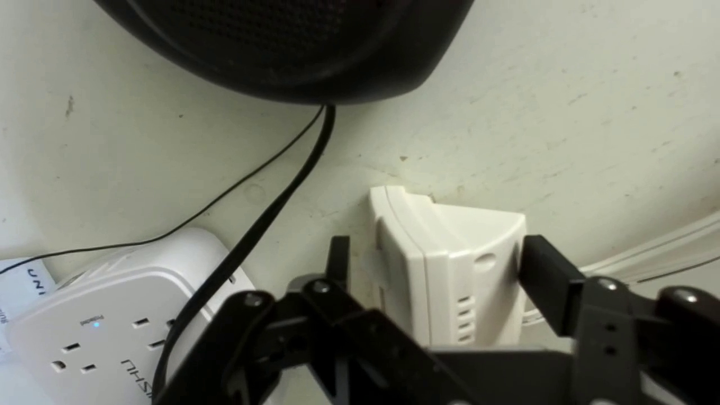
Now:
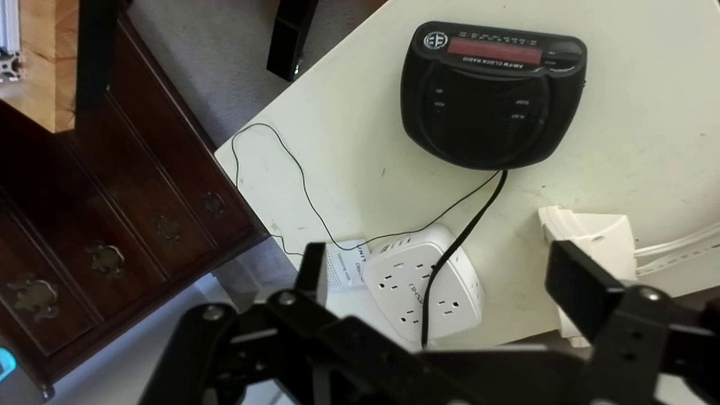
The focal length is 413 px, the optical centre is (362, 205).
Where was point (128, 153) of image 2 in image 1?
out of view
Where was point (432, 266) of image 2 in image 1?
[169, 323]
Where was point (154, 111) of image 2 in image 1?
out of view
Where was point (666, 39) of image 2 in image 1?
out of view
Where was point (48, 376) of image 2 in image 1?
out of view
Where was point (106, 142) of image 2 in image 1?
out of view
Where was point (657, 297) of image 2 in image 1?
on the gripper
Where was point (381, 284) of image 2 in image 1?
[58, 363]
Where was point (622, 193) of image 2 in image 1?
[535, 178]
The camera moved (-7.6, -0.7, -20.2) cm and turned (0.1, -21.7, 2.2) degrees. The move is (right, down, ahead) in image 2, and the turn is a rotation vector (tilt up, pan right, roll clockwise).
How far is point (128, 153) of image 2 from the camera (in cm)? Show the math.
In image 1: out of view, so can't triangulate
Estimated depth ≈ 118.4 cm
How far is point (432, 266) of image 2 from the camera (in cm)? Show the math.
In image 1: (169, 323)
Lens distortion: small
Without the rotation = (169, 323) rotated by (-0.1, 21.7, -2.2) degrees = (342, 317)
Shift in x = 342 - 432 = -90 px
Pixels from centre = 342 - 362 = -20 px
Depth = (focal length · move right - pixels from centre · move ahead) / shift = (413 · (-7.6) - (-20) · (-20.2)) / (-90) = (-3138.8 - 404) / (-90) = -3542.8 / (-90) = 39.4 cm
